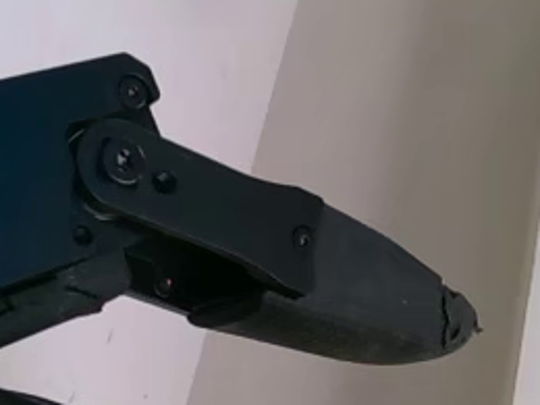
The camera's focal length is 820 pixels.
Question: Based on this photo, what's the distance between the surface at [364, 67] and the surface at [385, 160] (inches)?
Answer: 3.1

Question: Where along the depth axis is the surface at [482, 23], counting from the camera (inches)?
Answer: 24.7

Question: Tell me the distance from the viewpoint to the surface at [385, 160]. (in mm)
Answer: 602

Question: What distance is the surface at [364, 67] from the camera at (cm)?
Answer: 63.2

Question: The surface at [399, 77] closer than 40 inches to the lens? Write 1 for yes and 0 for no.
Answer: 1

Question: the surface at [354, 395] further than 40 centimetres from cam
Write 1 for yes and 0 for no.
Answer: 1

